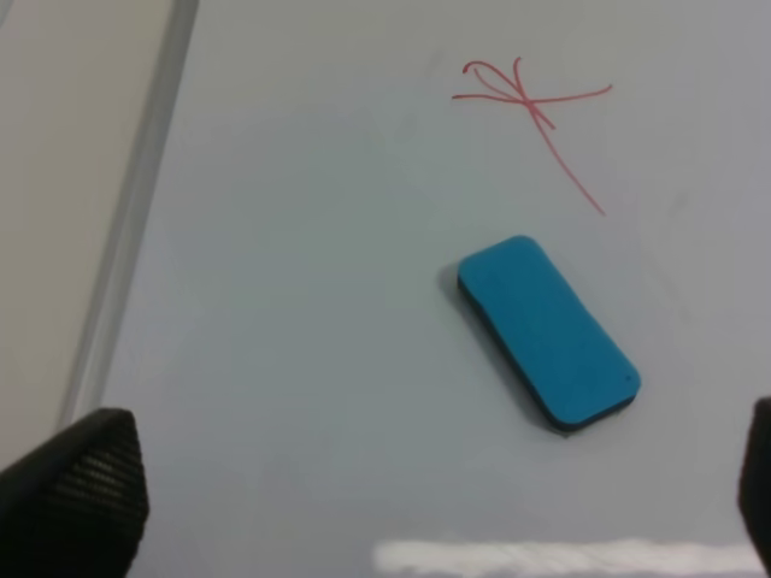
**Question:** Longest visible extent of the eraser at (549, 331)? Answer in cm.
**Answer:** Approximately 10.4 cm

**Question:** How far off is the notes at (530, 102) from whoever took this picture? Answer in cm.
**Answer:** Approximately 45.1 cm

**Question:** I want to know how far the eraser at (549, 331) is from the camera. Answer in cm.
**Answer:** Approximately 37.0 cm

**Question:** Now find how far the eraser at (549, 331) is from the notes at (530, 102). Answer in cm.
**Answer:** Approximately 15.8 cm

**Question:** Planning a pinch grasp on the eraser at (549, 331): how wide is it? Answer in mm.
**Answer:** Approximately 48 mm

